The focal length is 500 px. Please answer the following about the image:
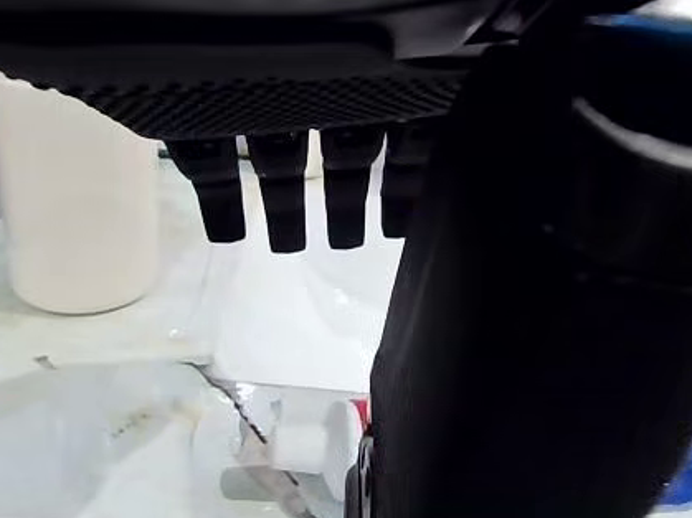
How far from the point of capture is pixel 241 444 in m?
0.199

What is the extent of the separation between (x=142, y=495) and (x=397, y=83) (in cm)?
16.8

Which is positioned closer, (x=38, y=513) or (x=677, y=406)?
(x=677, y=406)

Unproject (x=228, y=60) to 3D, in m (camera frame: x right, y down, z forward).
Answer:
(-0.014, -0.024, 0.060)

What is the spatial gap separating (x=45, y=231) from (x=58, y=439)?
109 mm

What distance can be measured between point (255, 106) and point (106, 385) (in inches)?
7.34

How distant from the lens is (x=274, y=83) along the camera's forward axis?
6.7 cm

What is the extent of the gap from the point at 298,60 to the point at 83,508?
17.3 cm

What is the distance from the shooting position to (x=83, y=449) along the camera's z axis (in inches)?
7.34

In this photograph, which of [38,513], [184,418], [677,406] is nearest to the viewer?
[677,406]

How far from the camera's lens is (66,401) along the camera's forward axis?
8.11 inches

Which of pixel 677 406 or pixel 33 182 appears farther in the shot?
pixel 33 182

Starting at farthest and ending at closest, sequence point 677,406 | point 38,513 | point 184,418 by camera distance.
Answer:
point 184,418 > point 38,513 > point 677,406

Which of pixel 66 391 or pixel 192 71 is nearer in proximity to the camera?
pixel 192 71

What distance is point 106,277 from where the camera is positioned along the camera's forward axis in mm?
261

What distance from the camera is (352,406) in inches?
8.68

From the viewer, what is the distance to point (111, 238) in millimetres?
255

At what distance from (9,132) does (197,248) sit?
0.454 feet

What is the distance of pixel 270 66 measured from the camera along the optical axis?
0.204 feet

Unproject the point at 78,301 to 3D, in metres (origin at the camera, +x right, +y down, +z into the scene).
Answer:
(-0.140, 0.022, 0.258)

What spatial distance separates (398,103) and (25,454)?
18.9 centimetres

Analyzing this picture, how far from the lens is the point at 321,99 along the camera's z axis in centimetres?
7.4

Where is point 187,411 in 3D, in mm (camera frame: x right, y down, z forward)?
(-67, 65, 210)
